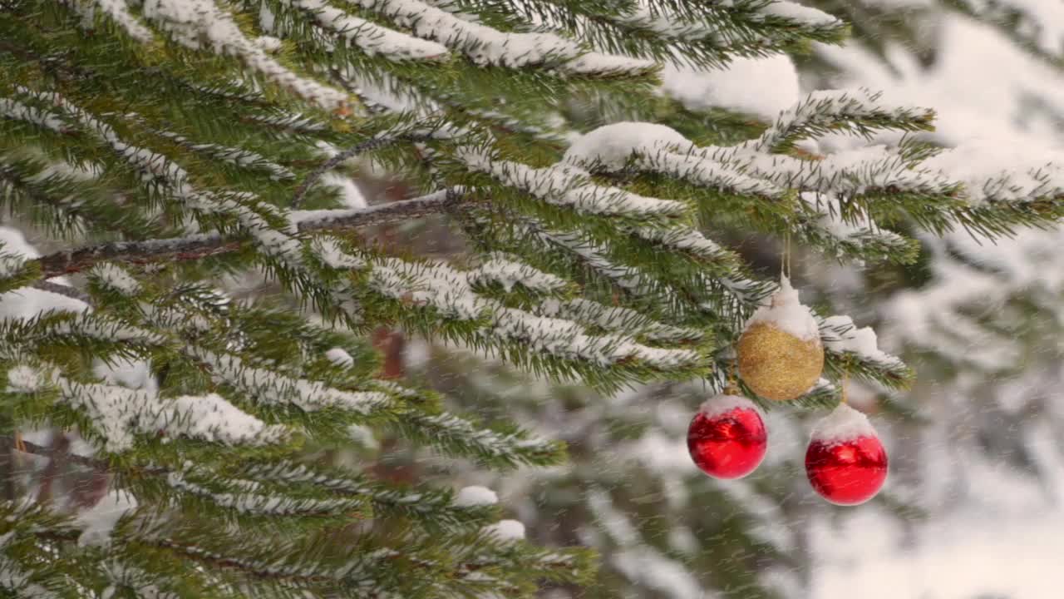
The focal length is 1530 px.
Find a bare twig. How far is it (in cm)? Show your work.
Location: (229, 246)
Edge pixels: (41, 269), (462, 195)
Size in the image = √((462 − 41)² + (269 − 195)²) = 427 px
Real size ≈ 29.0 cm
Depth = focal length × real size ÷ size in the image = 1530 × 29.0 ÷ 427 = 103.9 cm
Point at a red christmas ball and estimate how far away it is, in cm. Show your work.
Location: (846, 458)
Edge pixels: (839, 405), (850, 504)
Size in the image = √((850 − 839)² + (504 − 405)²) = 100 px
Real size ≈ 7.2 cm
Depth = focal length × real size ÷ size in the image = 1530 × 7.2 ÷ 100 = 110.2 cm
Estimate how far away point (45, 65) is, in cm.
101.0
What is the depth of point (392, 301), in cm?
90.8
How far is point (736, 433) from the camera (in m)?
1.104
